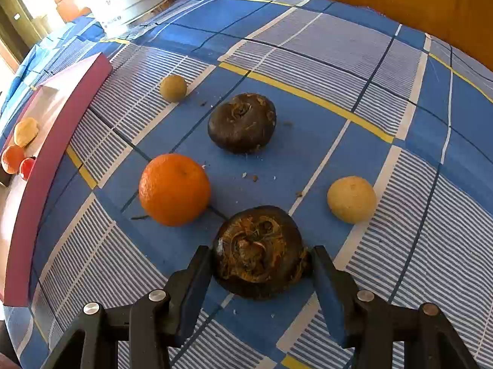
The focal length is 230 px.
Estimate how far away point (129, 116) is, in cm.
18.0
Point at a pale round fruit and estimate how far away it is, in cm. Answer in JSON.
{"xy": [351, 199], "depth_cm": 11.5}
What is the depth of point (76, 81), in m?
0.175
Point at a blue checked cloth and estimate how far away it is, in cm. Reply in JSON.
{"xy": [397, 83], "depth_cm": 16.4}
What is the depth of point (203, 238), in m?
0.131
